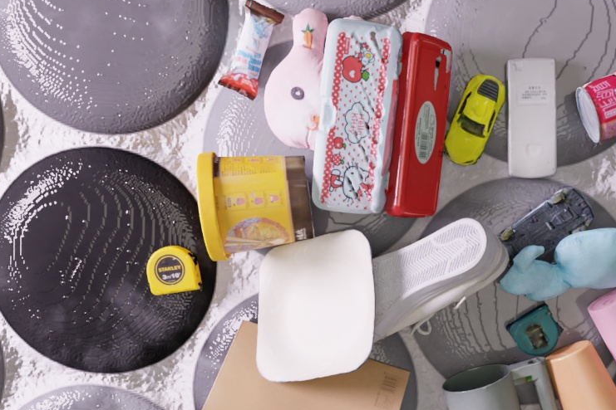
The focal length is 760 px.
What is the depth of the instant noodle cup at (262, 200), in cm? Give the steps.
Edge pixels: (198, 206), (311, 206)
Real span across the view ≈ 12.4 cm
Span in the image = 311 − 198 = 113 px
Depth = focal length × real span ÷ span in the image = 760 × 12.4 ÷ 113 = 83.4 cm
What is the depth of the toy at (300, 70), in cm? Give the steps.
Edge pixels: (306, 8), (293, 147)
Real span across the view ≈ 15.7 cm
Span in the image = √((306 − 293)² + (147 − 8)²) = 140 px
Depth = focal length × real span ÷ span in the image = 760 × 15.7 ÷ 140 = 85.2 cm
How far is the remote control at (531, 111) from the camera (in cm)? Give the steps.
Edge pixels: (530, 58), (533, 178)
Real span across the view ≈ 13.7 cm
Span in the image = √((533 − 530)² + (178 − 58)²) = 120 px
Depth = focal length × real span ÷ span in the image = 760 × 13.7 ÷ 120 = 86.8 cm
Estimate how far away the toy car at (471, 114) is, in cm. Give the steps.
Edge pixels: (493, 76), (456, 163)
Real span across the view ≈ 10.8 cm
Span in the image = √((493 − 456)² + (163 − 76)²) = 95 px
Depth = focal length × real span ÷ span in the image = 760 × 10.8 ÷ 95 = 86.4 cm
